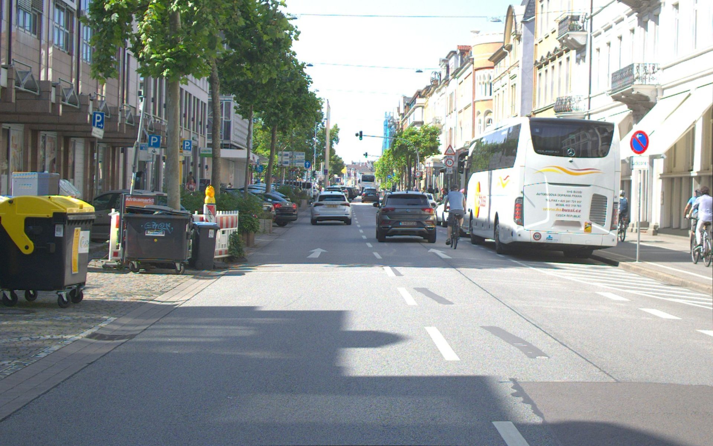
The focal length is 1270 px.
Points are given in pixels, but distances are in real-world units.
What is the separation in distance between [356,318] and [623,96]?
44.0 m

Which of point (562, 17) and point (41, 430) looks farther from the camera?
point (562, 17)

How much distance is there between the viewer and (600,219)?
30.3 m

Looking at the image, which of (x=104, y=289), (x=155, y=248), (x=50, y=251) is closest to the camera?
(x=50, y=251)

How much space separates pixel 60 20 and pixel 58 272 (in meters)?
33.0

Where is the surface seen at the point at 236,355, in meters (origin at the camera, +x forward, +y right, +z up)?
(11.92, -1.10, -1.27)

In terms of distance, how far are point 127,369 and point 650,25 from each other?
44148 millimetres

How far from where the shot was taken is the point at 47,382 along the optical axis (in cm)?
1021

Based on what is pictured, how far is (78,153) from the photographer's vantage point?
176 feet

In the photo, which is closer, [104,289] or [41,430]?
[41,430]

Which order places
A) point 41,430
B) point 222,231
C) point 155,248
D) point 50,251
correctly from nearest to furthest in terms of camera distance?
point 41,430, point 50,251, point 155,248, point 222,231

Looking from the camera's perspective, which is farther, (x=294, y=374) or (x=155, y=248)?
(x=155, y=248)

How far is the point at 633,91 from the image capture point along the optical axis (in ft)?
168

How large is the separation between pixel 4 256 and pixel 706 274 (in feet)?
47.3

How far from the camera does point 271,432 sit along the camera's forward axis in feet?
26.2

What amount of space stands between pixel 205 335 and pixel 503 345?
332cm

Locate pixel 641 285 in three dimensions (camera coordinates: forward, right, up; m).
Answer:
(22.65, 5.12, -1.19)

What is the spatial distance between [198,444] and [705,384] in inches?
182

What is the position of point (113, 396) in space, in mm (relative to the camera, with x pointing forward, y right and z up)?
(9460, -1789, -1315)

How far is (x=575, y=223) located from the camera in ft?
99.2

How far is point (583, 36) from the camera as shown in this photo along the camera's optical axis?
210 ft

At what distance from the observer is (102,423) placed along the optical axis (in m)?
8.24

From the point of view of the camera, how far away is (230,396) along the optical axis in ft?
31.0
